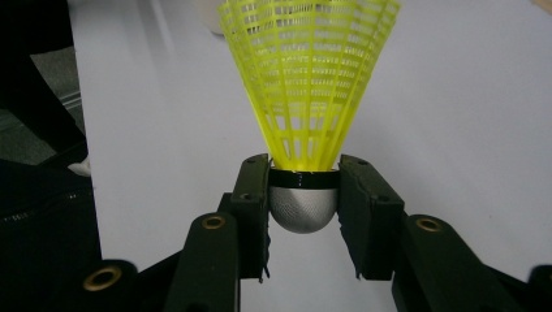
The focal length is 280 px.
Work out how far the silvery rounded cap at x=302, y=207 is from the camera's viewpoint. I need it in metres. About 0.086 metres.
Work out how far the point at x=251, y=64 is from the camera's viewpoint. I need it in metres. About 0.076 metres.
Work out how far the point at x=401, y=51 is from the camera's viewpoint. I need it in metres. About 0.301 metres.
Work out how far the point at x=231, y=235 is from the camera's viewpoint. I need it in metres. About 0.062 metres.
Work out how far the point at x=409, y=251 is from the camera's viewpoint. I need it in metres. About 0.063 metres.
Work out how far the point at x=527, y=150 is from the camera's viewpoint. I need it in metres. About 0.236 metres.
